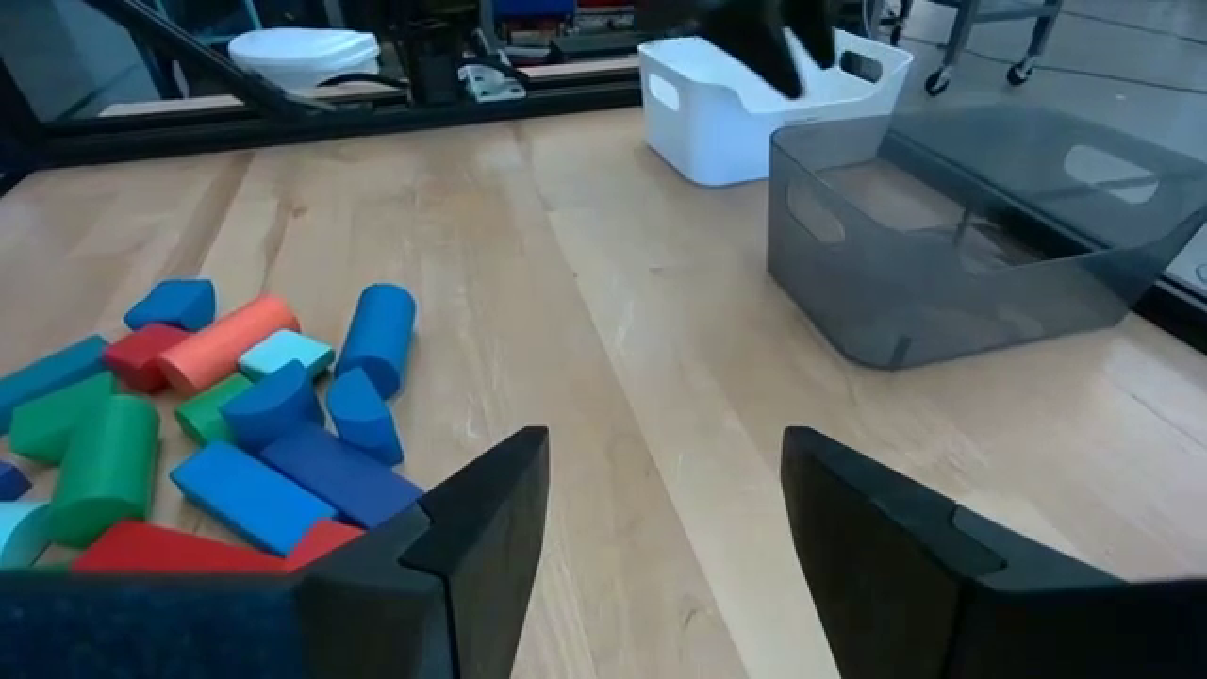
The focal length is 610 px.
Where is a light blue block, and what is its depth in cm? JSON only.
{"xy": [287, 347], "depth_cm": 30.8}
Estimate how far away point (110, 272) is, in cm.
39.9
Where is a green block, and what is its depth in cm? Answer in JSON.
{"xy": [48, 415], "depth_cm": 26.9}
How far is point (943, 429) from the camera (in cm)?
28.3
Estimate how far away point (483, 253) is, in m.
0.412
